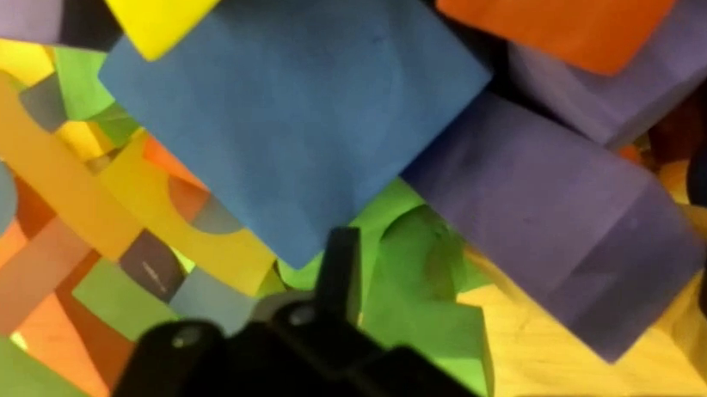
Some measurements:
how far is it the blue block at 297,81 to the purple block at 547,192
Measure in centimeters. 6.6 centimeters
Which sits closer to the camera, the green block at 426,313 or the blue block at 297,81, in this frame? the blue block
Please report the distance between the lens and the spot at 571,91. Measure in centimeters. 13.0 centimeters
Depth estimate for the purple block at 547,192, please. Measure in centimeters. 14.3 centimeters
